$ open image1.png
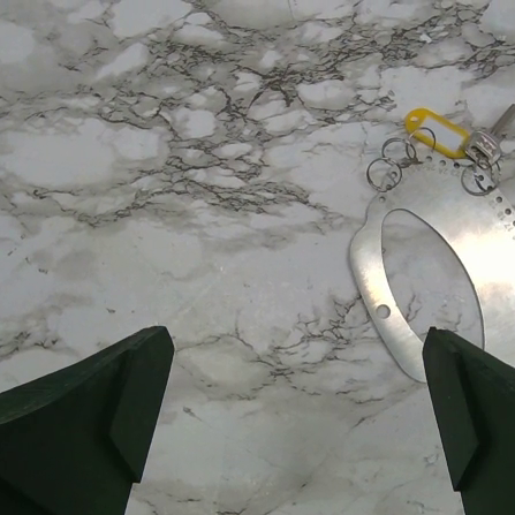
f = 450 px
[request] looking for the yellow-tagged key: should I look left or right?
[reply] Right.
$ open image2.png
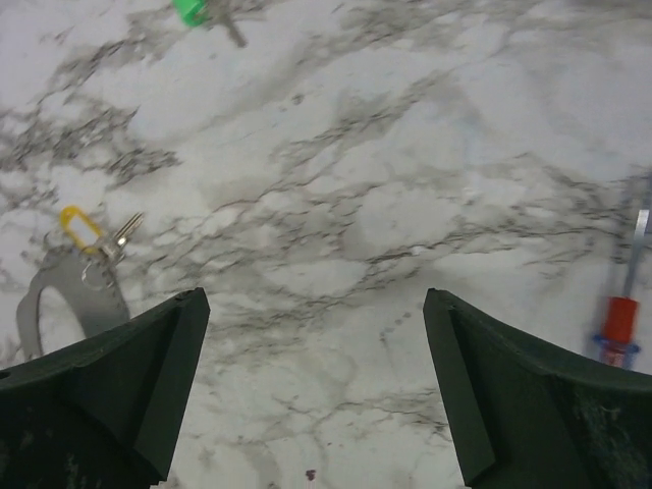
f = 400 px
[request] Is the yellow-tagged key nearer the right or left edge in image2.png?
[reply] Left.
